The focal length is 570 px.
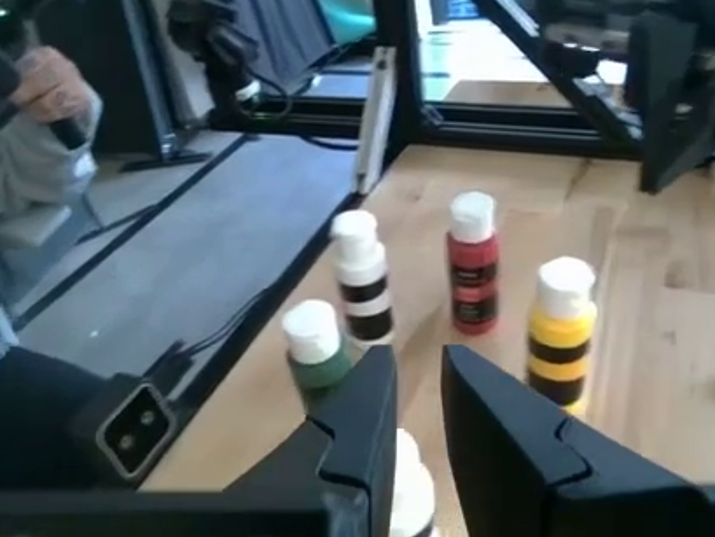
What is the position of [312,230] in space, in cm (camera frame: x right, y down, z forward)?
(-15.6, -13.5, 198.7)

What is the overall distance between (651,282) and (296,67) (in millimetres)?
2698

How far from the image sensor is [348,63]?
313.7 centimetres

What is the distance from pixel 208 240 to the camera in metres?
2.04

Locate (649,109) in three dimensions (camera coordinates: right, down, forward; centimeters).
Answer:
(13.5, -7.3, 25.5)

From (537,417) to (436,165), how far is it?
535 mm

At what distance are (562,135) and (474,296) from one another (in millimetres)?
275

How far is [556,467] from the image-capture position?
6.0cm

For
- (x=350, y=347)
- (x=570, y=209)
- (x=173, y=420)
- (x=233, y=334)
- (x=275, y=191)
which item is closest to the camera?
(x=173, y=420)

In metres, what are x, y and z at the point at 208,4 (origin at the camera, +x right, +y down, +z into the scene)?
(-0.164, -0.292, 0.627)

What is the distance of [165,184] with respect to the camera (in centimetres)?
244.4

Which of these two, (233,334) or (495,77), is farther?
(495,77)

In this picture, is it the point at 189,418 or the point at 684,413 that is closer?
the point at 684,413

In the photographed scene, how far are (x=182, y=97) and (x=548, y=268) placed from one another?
8.715ft

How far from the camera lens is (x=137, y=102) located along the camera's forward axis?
2.51 m

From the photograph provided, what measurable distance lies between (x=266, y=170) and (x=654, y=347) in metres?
2.16

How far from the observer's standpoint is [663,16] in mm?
260

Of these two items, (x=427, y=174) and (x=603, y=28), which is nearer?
(x=603, y=28)

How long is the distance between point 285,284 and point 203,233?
1685 millimetres

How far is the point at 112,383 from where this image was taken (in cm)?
33.7

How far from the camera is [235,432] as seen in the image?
14.26 inches

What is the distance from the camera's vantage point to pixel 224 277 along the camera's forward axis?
1853 mm

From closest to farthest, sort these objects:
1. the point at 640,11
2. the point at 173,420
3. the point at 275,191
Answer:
the point at 640,11 → the point at 173,420 → the point at 275,191
